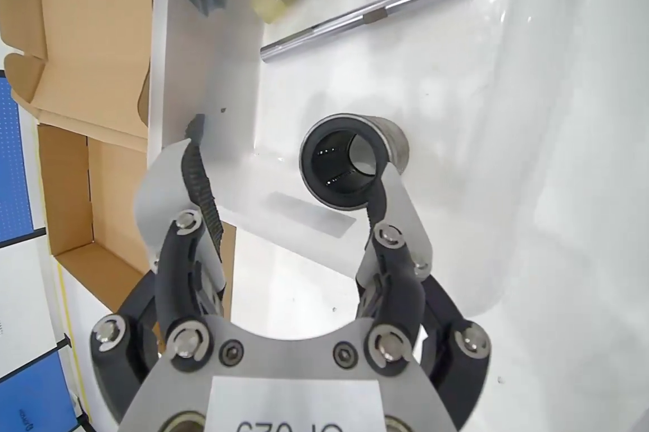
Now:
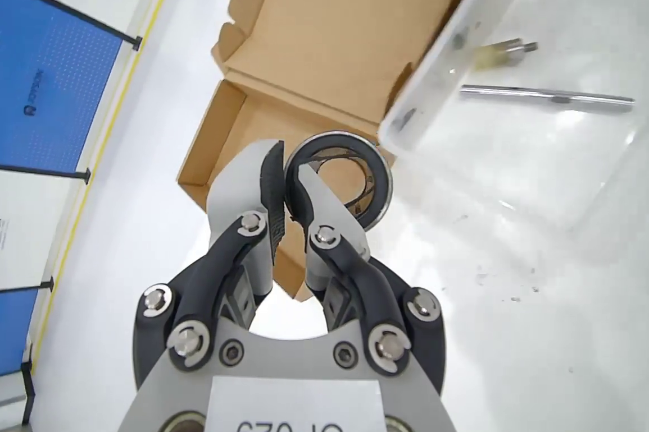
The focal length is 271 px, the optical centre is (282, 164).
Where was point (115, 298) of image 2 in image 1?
hidden
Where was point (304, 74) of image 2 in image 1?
[96, 95]
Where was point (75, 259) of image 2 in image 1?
[76, 310]
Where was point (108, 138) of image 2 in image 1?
hidden
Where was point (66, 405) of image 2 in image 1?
out of view
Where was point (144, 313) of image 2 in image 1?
on the gripper
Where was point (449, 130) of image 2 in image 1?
[276, 111]
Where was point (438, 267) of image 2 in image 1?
[317, 284]
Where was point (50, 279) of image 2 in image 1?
[64, 337]
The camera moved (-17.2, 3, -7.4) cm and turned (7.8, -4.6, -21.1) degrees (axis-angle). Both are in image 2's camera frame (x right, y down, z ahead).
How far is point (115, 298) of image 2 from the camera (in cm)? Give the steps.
Match in image 1: hidden, so can't triangulate
Depth by eye ≈ 190.1 cm
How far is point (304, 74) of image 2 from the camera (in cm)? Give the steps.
Match in image 1: (96, 95)
Lens distortion: small
Without the rotation = (96, 95) rotated by (-7.8, 4.6, 21.1) degrees = (159, 82)
Parallax in x = 159 - 304 = -145 px
Pixels from centre = 159 - 282 = -123 px
Depth = (focal length * move right - pixels from centre * move ahead) / parallax = (271 * (-17.2) - (-123) * (-7.4)) / (-145) = (-4661.2 - 910.2) / (-145) = -5571.4 / (-145) = 38.4 cm
